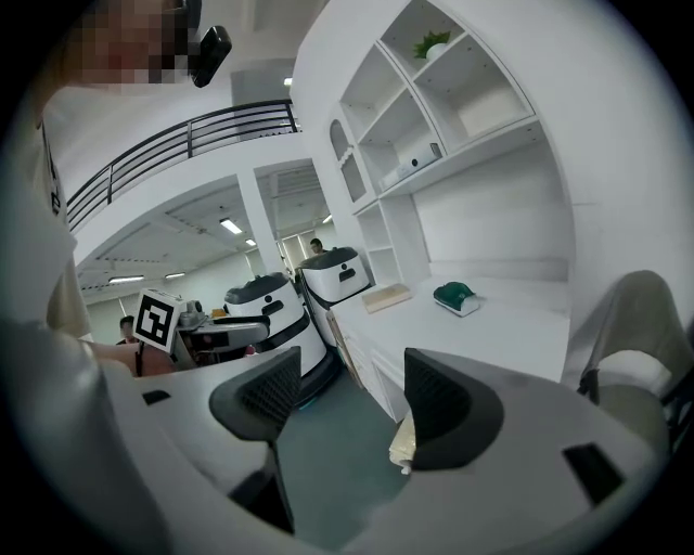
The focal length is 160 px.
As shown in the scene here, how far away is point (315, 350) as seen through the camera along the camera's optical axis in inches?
52.57

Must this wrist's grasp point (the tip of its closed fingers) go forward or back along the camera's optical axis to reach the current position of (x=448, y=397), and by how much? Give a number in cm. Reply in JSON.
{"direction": "back", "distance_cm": 5.3}

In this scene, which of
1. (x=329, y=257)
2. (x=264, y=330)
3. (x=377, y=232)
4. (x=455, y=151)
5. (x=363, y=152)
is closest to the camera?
(x=264, y=330)

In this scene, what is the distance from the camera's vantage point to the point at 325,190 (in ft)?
6.344

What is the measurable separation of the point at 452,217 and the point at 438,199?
0.118m

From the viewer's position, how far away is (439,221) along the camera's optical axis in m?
0.800

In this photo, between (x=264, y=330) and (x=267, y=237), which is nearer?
(x=264, y=330)

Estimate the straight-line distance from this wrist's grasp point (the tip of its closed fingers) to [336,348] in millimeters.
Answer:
1538

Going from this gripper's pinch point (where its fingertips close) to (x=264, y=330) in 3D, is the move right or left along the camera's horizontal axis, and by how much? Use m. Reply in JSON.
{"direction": "left", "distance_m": 0.108}

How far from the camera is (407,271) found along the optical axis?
88.3cm

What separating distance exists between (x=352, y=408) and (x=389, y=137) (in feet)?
5.862

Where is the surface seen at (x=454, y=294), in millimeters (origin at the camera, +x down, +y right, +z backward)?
(70, 370, -525)

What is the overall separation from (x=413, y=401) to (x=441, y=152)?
0.640 meters

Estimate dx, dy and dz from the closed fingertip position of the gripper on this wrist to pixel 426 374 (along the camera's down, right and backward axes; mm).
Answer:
(-4, 44, 38)

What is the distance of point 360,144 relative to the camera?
2.407 ft

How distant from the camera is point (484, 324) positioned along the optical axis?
16.35 inches

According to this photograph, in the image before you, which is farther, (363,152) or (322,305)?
(322,305)

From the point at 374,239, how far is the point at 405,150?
584 millimetres

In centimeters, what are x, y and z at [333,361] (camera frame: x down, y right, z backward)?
(81.5, -16.4, -142.7)

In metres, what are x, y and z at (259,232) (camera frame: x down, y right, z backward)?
(-0.516, -1.116, -1.826)

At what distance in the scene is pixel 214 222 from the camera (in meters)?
3.092

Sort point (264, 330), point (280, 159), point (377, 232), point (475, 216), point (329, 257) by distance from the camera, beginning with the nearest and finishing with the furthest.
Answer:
point (264, 330) → point (475, 216) → point (377, 232) → point (329, 257) → point (280, 159)

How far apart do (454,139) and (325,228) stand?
534.9 cm

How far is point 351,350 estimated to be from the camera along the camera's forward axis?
96.5 cm

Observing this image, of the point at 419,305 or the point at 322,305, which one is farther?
the point at 322,305

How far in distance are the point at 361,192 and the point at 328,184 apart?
3.824 feet

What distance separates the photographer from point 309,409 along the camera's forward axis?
3.660 feet
